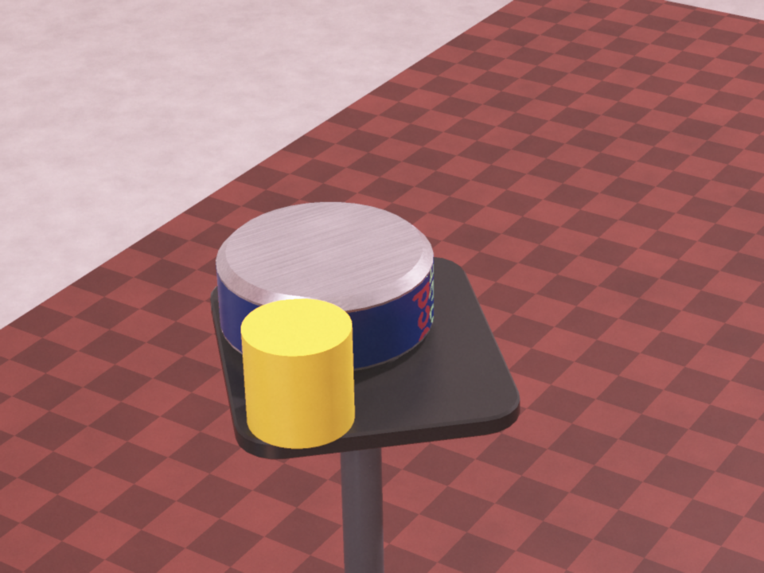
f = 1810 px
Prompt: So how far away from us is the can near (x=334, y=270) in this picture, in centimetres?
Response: 69.1 centimeters.

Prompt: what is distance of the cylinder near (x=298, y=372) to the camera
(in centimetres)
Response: 63.4 centimeters.

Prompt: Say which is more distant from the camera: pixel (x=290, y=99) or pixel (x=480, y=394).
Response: Pixel (x=290, y=99).

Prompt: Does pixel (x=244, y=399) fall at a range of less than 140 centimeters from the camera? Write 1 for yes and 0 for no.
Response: 1

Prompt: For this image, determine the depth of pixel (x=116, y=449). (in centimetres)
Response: 101.8 centimeters.

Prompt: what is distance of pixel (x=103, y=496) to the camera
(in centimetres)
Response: 97.9 centimeters.

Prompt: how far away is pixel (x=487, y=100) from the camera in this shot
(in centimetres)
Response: 141.7 centimeters.

